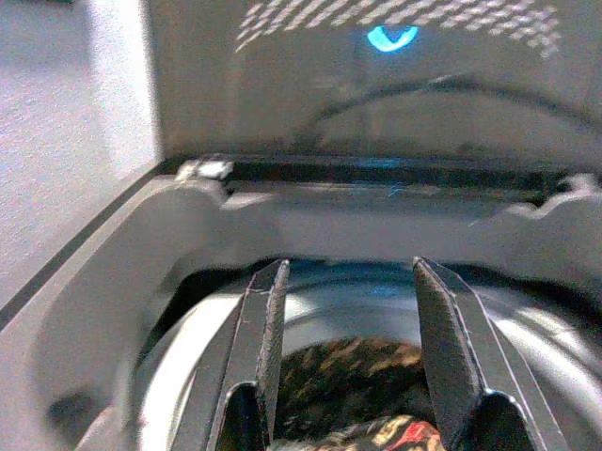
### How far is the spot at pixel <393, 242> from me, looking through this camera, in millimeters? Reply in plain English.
In camera coordinates, the spot at pixel <393, 242> has a depth of 361 millimeters.

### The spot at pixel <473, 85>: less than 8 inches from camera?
nope

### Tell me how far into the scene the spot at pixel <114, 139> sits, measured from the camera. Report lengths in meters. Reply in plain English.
The estimated depth of the spot at pixel <114, 139> from the camera is 0.506 meters.

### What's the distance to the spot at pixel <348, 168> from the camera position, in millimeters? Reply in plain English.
The spot at pixel <348, 168> appears at a camera distance of 337 millimeters.

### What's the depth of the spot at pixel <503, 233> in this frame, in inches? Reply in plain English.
Relative to the camera, the spot at pixel <503, 233> sits at a depth of 13.6 inches.

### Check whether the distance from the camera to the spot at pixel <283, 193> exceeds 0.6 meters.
nope

